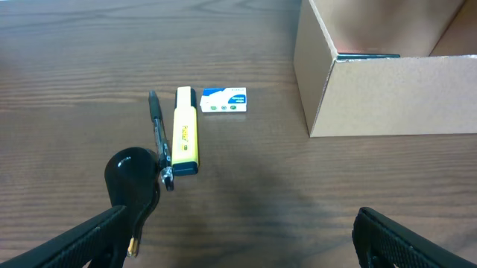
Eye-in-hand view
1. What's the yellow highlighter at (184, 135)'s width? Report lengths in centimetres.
2.5
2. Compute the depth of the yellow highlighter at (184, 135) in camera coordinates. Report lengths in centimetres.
24.9
